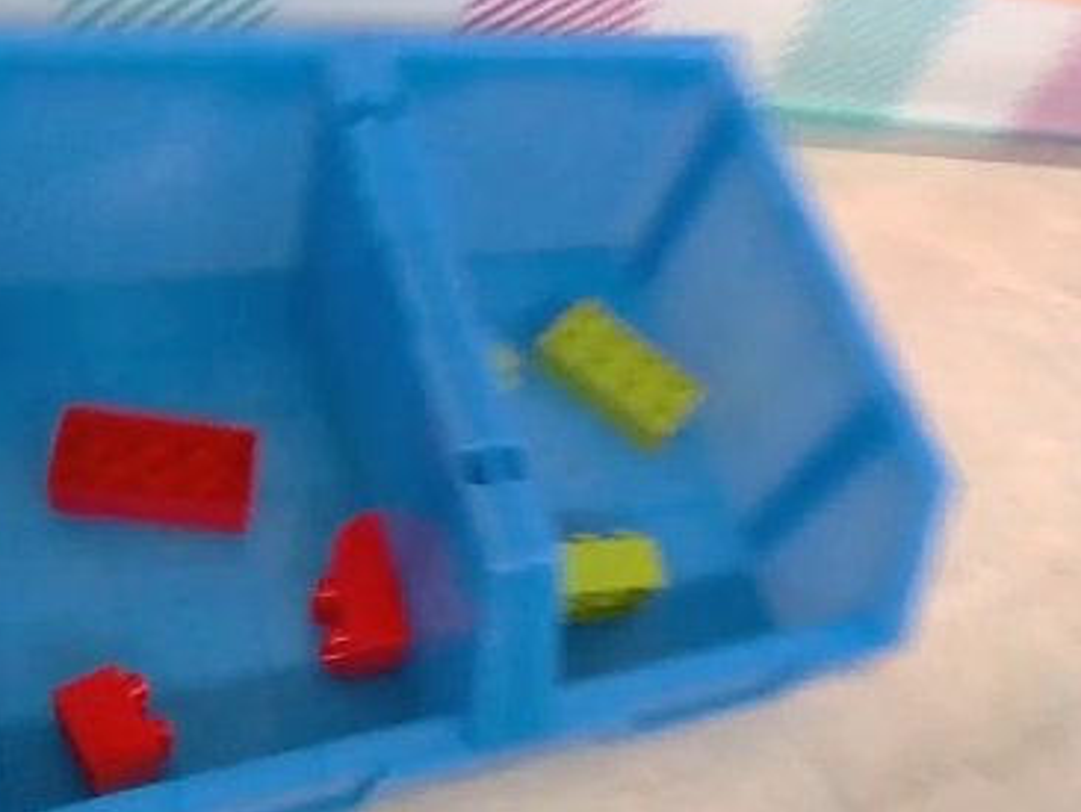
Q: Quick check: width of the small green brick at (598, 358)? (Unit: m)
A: 0.04 m
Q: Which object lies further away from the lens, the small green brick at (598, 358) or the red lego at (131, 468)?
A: the small green brick
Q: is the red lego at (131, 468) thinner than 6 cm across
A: yes
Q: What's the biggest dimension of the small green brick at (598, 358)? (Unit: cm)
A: 7 cm
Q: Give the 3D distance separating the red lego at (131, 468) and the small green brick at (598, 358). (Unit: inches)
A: 7 in
